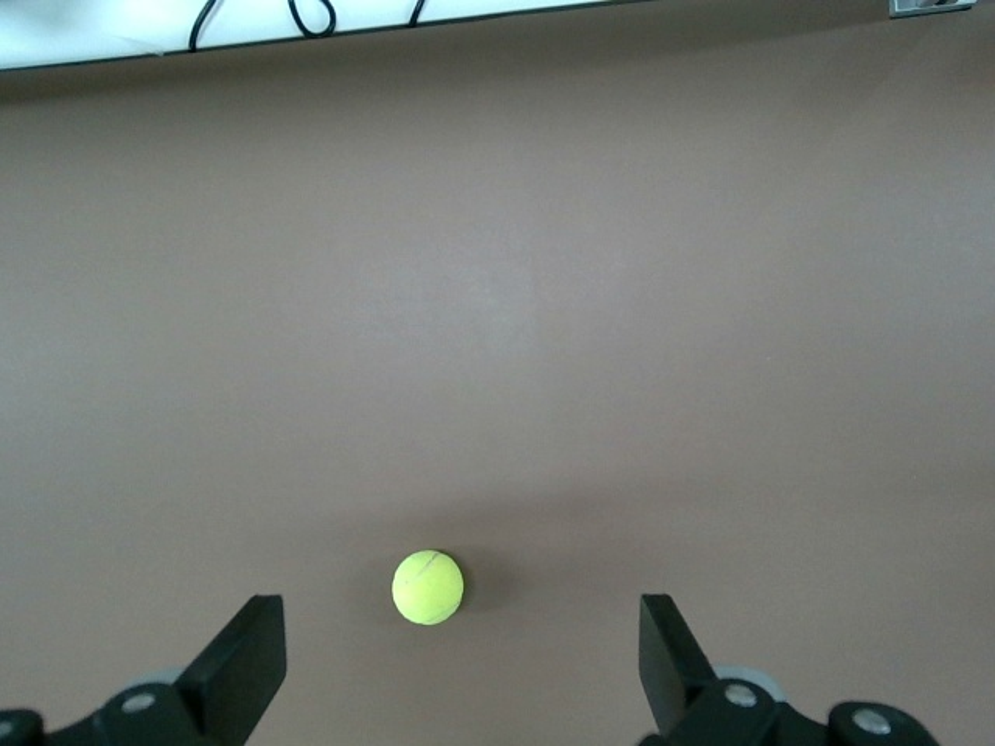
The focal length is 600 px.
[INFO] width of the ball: 67 mm.
